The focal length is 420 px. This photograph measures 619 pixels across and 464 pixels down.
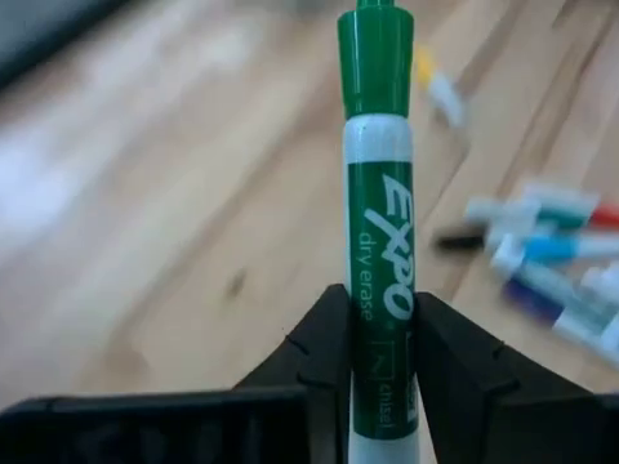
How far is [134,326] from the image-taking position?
0.909 feet

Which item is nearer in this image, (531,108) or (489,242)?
(489,242)

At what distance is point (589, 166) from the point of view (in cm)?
31.4

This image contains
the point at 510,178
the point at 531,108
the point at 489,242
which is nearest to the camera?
the point at 489,242

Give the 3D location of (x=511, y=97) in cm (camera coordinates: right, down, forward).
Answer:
(17.8, -11.9, 35.2)

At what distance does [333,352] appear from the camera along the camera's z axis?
7.1cm

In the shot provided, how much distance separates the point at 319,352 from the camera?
0.071 meters

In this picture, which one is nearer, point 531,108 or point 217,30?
point 531,108

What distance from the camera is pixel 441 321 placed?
8.3 centimetres

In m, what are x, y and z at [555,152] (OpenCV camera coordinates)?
(0.200, -0.065, 0.322)

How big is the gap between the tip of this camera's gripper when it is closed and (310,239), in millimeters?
192

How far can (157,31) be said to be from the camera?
41.5 centimetres

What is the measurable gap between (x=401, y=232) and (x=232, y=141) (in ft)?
0.892

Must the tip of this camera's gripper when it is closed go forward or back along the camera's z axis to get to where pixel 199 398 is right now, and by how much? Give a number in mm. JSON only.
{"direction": "back", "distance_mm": 71}

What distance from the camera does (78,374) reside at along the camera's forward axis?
26.5cm

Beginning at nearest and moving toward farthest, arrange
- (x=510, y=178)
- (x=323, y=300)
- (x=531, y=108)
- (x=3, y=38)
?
(x=323, y=300) < (x=510, y=178) < (x=531, y=108) < (x=3, y=38)

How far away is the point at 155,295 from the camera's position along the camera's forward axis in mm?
286

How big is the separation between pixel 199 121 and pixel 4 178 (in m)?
0.151

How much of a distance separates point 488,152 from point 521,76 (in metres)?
0.099

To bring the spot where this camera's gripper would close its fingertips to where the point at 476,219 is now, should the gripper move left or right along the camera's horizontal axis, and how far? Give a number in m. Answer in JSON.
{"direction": "right", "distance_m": 0.102}

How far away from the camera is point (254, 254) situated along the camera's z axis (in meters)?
0.296

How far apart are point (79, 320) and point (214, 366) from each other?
9.6 cm

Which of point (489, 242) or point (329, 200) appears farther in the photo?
point (329, 200)

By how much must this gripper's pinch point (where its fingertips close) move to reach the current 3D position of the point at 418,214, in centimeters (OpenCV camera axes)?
(6.0, -3.3, 19.5)

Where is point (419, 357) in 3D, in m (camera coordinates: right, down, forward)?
(0.024, 0.027, 0.089)

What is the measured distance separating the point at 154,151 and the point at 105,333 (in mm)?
146

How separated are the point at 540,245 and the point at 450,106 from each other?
0.461 ft
